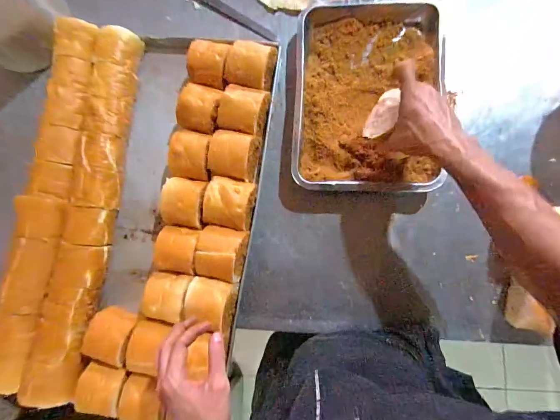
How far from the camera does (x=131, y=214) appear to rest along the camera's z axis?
608 mm

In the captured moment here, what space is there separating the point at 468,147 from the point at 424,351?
0.906 feet

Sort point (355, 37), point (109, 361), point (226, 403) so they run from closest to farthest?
point (226, 403) < point (109, 361) < point (355, 37)

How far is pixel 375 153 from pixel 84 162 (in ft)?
1.728

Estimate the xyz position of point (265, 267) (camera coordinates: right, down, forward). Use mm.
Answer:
(-27, 107, 563)

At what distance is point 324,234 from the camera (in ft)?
1.852

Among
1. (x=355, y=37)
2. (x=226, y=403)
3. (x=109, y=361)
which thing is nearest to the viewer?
(x=226, y=403)

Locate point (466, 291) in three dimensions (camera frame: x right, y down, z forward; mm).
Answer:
(323, 141, 526)

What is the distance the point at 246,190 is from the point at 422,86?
30.1cm

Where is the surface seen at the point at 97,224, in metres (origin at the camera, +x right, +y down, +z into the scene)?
(-0.336, 0.027, 0.561)

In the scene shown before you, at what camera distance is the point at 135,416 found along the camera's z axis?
19.54 inches

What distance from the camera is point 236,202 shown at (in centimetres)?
50.7

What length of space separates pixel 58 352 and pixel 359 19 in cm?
81.1

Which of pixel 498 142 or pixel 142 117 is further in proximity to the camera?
pixel 142 117

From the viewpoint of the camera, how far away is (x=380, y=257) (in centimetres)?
53.8

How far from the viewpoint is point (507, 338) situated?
49.7 centimetres

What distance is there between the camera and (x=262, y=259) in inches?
22.20

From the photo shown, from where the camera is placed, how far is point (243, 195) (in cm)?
50.8

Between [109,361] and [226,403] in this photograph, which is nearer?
[226,403]

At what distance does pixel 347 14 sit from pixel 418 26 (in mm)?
130

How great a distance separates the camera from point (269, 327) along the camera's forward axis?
1.776 ft

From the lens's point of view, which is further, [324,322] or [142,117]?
[142,117]

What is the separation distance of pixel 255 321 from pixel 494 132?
544mm
